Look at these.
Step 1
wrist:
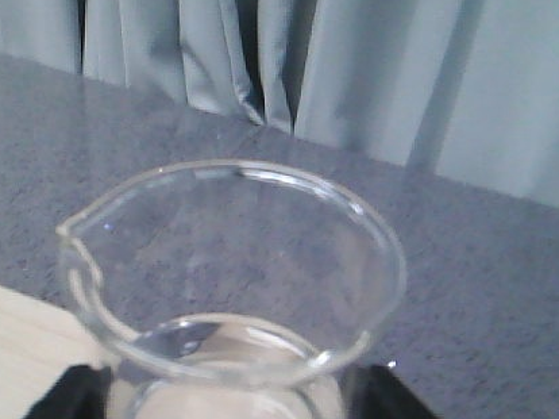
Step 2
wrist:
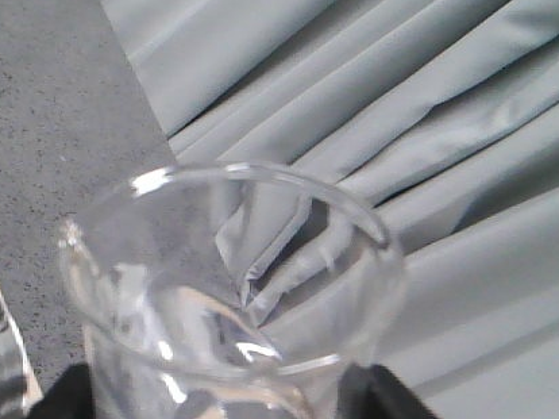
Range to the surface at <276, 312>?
5.0 inches
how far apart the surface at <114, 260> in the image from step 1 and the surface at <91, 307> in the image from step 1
0.3 inches
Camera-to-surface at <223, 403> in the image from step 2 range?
3.3 inches
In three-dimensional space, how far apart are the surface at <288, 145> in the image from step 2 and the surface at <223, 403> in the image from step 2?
23.3 inches
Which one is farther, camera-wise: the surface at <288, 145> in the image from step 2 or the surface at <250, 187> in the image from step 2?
the surface at <288, 145> in the image from step 2
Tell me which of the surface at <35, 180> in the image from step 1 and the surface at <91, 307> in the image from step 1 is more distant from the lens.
the surface at <35, 180> in the image from step 1
